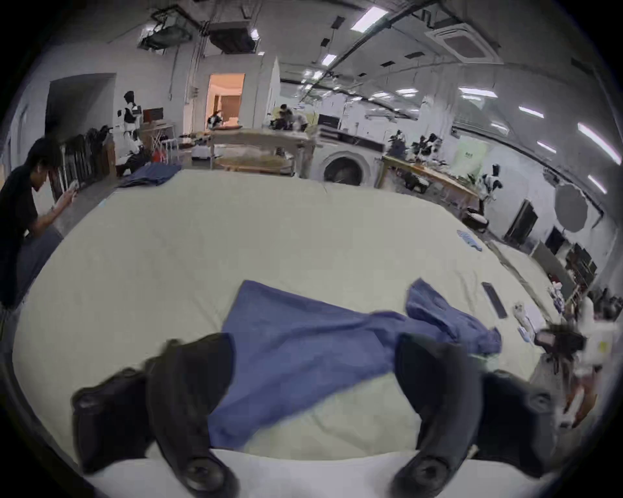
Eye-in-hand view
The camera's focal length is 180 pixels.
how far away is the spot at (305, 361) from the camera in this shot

0.241 m

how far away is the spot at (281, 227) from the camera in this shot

0.503 m

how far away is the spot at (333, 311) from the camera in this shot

0.322 m

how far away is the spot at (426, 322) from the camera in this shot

0.334 m

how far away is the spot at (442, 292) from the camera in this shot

0.424 m

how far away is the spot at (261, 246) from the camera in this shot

0.420 m

